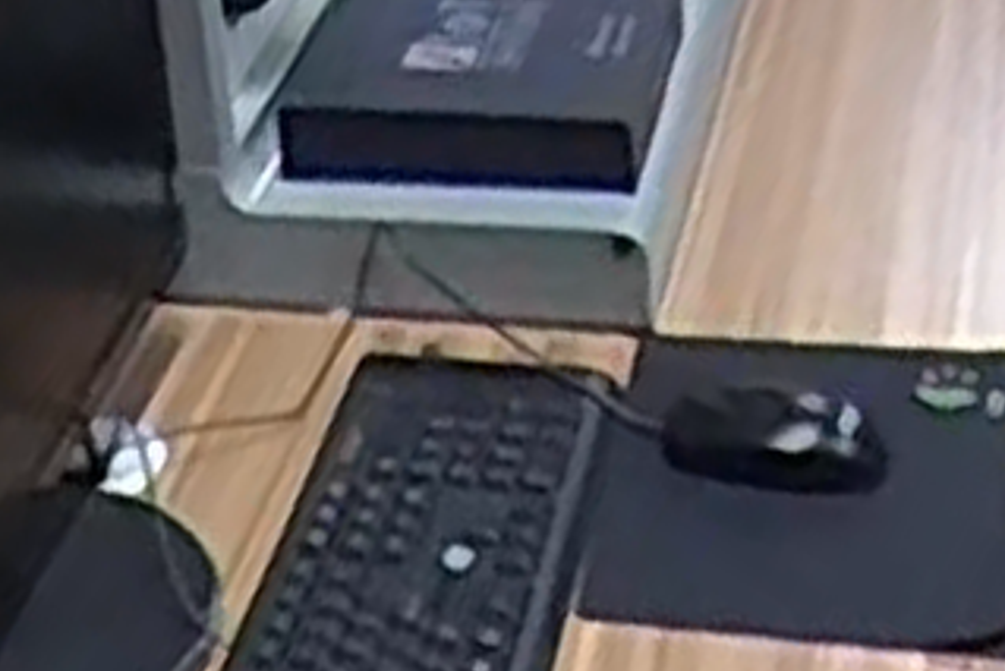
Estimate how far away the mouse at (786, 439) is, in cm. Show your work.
Edges: (656, 433), (886, 457)
Actual span: about 11.4 cm
Span in pixels = sqrt((886 - 656)^2 + (457 - 433)^2) = 231 px
Focal length: about 2340 px
Depth = focal length * actual span / span in pixels = 2340 * 11.4 / 231 = 115.5 cm
